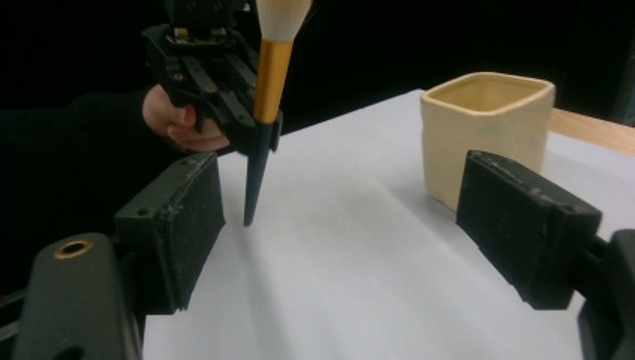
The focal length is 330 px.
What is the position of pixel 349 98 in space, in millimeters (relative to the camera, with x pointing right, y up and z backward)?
(88, 218, -874)

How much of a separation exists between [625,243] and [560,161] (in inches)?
14.17

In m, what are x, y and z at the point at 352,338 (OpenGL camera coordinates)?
(0.026, -0.114, -0.233)

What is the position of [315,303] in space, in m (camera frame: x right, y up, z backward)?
(-0.001, -0.101, -0.266)

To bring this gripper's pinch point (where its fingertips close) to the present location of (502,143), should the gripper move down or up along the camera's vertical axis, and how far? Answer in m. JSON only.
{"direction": "up", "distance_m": 0.035}

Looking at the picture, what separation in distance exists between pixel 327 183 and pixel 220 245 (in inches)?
5.83

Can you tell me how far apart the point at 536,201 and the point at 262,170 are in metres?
0.15

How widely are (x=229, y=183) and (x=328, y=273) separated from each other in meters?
0.24

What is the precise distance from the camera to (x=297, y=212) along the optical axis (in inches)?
14.85

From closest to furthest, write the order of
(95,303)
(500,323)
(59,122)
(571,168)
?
(95,303)
(500,323)
(59,122)
(571,168)

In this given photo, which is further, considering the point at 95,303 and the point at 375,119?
the point at 375,119

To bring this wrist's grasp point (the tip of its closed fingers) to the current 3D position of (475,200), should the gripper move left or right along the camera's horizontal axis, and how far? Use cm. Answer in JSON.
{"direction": "right", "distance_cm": 3.8}

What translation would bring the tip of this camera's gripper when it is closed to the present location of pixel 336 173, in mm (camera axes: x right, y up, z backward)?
(17, 15, -319)

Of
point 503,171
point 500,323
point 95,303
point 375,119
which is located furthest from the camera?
point 375,119

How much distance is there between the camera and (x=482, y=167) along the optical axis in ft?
0.30

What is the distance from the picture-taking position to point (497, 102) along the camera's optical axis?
1.020 ft

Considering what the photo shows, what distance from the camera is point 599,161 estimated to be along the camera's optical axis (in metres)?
0.34

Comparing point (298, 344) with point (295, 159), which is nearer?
point (298, 344)

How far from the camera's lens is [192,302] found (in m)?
0.29

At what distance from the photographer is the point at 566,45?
124.0cm

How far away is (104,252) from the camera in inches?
2.46

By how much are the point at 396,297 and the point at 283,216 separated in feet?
0.54

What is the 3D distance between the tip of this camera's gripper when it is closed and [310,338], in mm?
169

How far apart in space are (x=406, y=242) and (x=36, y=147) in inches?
13.90

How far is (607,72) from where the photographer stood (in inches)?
48.97

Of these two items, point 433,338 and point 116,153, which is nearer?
point 433,338

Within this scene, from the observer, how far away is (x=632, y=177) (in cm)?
31.0
